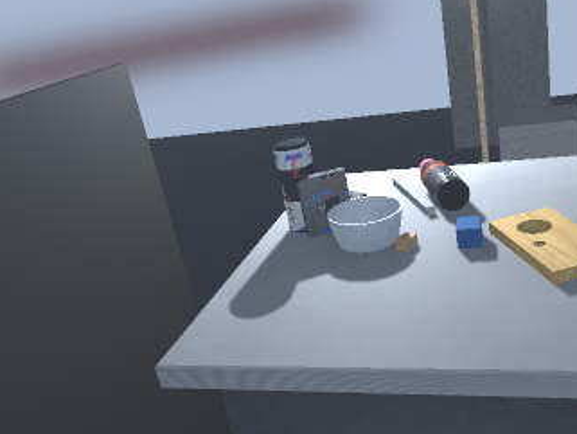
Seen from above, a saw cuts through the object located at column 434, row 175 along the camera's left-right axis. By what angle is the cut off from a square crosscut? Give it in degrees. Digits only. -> 2
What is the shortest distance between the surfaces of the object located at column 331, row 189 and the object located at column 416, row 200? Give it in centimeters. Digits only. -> 10.4
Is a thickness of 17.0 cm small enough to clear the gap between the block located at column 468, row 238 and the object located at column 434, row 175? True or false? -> false
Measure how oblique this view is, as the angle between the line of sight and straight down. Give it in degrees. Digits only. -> 70
